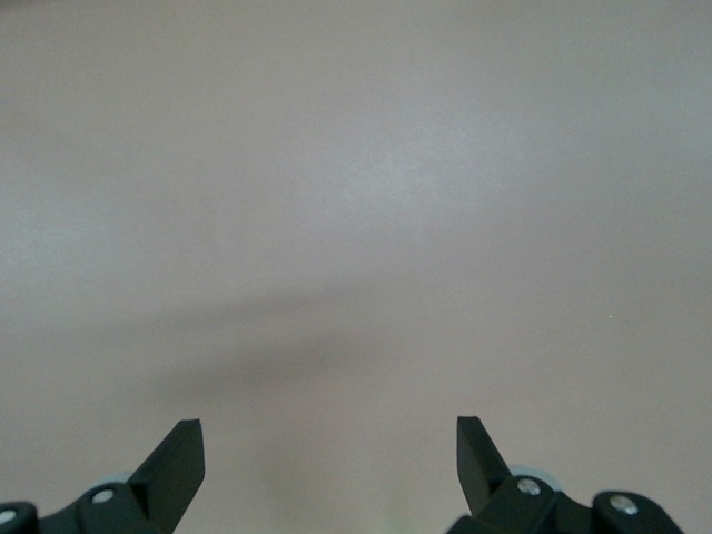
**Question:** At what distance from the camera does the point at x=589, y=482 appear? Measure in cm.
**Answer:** 68

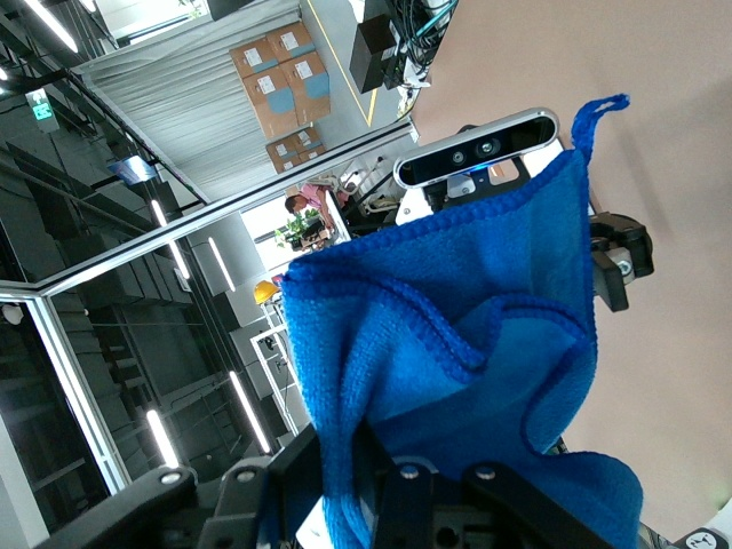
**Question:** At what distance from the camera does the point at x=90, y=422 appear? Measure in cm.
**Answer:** 115

